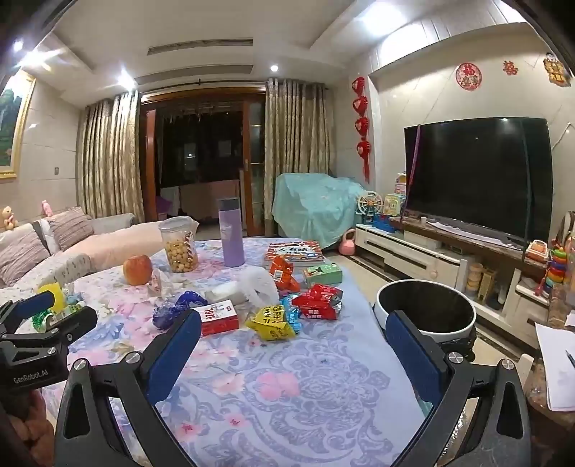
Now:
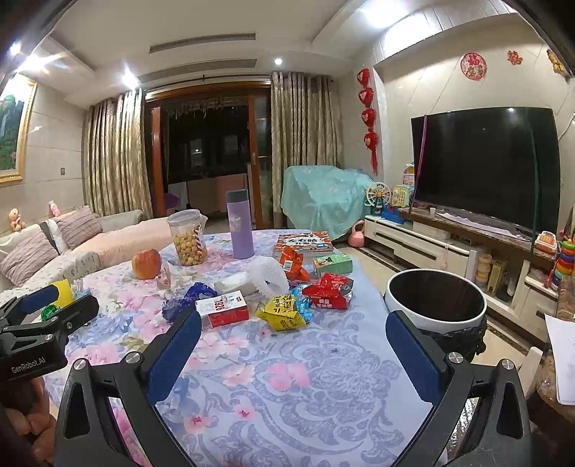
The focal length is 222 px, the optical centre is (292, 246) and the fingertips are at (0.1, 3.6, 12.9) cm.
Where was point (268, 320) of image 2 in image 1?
[258, 330]
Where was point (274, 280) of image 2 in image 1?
[264, 289]
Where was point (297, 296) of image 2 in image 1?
[287, 307]
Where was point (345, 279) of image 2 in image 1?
[334, 290]
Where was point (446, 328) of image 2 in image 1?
[436, 338]
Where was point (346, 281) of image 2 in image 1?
[336, 292]
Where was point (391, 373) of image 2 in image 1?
[380, 384]
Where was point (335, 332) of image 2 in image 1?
[325, 342]
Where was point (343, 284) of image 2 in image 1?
[333, 295]
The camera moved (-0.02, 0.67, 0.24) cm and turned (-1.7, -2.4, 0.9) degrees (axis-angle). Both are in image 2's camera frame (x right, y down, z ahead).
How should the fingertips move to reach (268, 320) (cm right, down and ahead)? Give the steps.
In image 1: (258, 330)
Lens distortion: small
Without the rotation = (258, 330) rotated by (1.7, 2.4, -0.9) degrees = (269, 323)
Shift in y = 323 - 320 = 3 px, too small to triangulate
Estimated depth: about 31.0 cm
Right of the camera: about -3.5 cm
Down from the camera: about 10.8 cm
Offset = (right, down, depth) - fingertips = (-3.5, 10.8, 31.0) - (0.1, 3.6, 12.9) = (-3.6, 7.2, 18.1) cm
Would closing now pinch that exact spot? no
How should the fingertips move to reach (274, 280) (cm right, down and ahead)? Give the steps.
In image 1: (264, 289)
Lens distortion: small
Without the rotation = (264, 289) rotated by (1.7, 2.4, -0.9) degrees = (274, 282)
Shift in y = 282 - 280 = 2 px, too small to triangulate
Estimated depth: about 38.1 cm
Right of the camera = (x - centre x) * depth / focal length = (274 - 292) * 38.1 / 222 = -3.1 cm
Down from the camera = (y - centre y) * depth / focal length = (280 - 246) * 38.1 / 222 = 5.8 cm
Offset = (right, down, depth) - fingertips = (-3.1, 5.8, 38.1) - (0.1, 3.6, 12.9) = (-3.2, 2.2, 25.2) cm
Would closing now pinch that exact spot? no
